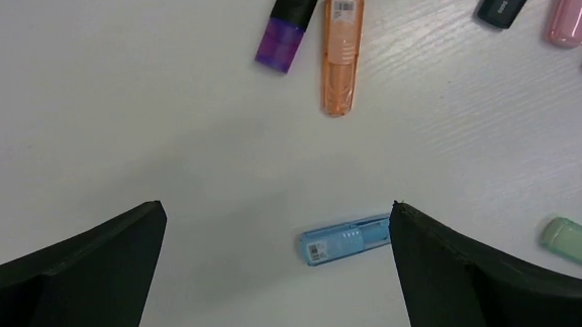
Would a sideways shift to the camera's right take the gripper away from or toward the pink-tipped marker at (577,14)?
toward
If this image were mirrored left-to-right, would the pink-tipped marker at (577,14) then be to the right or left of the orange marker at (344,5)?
left
